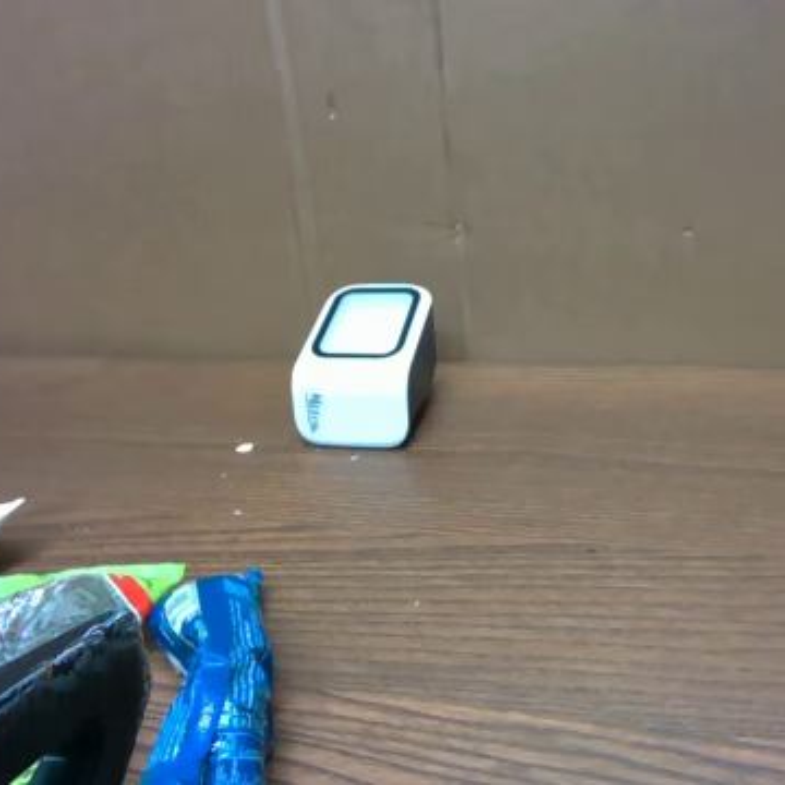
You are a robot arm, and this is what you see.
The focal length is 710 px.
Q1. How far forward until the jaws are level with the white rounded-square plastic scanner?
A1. 39.7 cm.

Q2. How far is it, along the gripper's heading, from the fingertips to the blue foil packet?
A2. 10.3 cm.

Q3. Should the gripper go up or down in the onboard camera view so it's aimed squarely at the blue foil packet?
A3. Down.

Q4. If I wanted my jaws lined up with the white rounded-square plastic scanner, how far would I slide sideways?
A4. 9.0 cm left.

